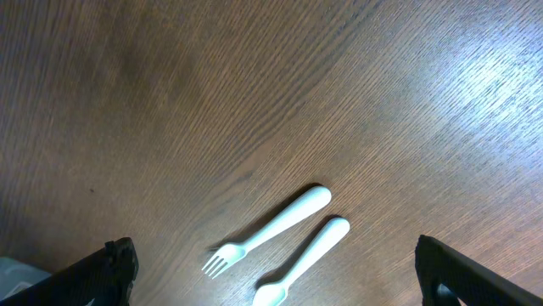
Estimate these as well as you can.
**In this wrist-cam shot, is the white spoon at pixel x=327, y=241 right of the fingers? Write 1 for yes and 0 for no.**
1

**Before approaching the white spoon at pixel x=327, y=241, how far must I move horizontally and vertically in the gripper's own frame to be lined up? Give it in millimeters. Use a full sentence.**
To line the gripper up with the white spoon at pixel x=327, y=241 in its own frame, it should move 56 mm right and 119 mm down.

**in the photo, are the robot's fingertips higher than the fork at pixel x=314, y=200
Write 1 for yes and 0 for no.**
0.

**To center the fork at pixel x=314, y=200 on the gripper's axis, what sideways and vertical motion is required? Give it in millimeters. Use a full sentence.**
In gripper coordinates, pointing the fingers straight at the fork at pixel x=314, y=200 calls for a shift of 40 mm right and 70 mm down.

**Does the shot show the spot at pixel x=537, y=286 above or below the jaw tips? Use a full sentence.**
In the shot, the spot at pixel x=537, y=286 is below the jaw tips.

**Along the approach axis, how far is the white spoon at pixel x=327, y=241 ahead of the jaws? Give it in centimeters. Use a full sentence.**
The axial distance from the jaws to the white spoon at pixel x=327, y=241 is 13.6 cm.

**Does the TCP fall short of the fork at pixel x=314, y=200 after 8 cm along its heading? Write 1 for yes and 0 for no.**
1

